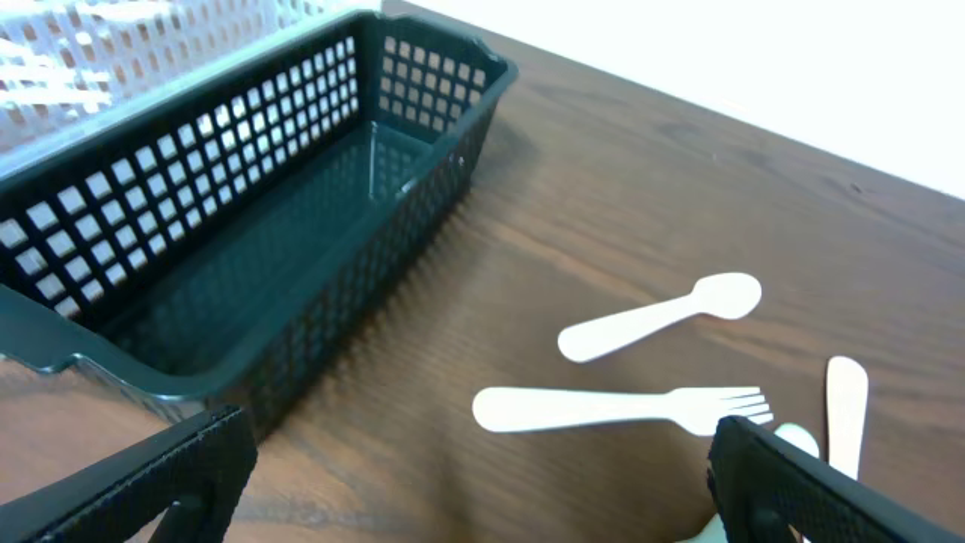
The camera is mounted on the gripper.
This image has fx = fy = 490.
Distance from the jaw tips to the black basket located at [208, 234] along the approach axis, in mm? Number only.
191
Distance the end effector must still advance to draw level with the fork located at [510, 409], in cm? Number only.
12.6
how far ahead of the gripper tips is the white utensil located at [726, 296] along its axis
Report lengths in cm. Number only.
22.9
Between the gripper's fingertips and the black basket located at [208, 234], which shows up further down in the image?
the gripper's fingertips
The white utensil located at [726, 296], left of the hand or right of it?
right
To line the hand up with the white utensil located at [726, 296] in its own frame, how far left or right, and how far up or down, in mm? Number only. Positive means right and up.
+170, -86
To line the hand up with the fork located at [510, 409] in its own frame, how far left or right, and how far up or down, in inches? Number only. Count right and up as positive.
+0.6, -3.8
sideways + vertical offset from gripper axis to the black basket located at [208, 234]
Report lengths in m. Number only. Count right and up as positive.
-0.157, -0.027
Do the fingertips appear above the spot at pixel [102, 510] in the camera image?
yes
